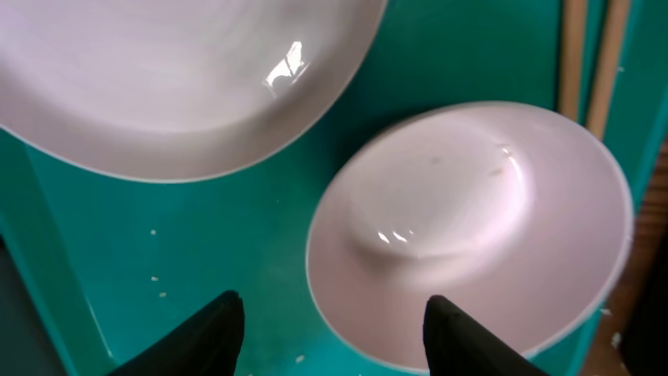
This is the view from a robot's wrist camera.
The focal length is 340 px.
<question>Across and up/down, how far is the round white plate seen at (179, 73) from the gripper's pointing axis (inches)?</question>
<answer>Go 2.6 inches to the left and 2.1 inches up.</answer>
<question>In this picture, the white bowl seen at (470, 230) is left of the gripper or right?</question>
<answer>Pretty sure it's right.</answer>
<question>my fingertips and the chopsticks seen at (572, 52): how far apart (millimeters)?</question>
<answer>143 millimeters, roughly.</answer>
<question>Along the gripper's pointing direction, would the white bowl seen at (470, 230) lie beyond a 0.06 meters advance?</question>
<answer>Yes.</answer>
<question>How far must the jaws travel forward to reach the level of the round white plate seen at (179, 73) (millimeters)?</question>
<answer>82 millimeters more.</answer>
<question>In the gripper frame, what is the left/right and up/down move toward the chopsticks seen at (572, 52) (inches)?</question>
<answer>Aligning the claw with the chopsticks seen at (572, 52) in the end effector's frame takes 4.0 inches to the right and 2.4 inches up.</answer>
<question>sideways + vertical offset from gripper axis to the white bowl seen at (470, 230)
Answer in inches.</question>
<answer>The in-plane displacement from the gripper axis to the white bowl seen at (470, 230) amounts to 2.8 inches to the right and 0.9 inches down.</answer>
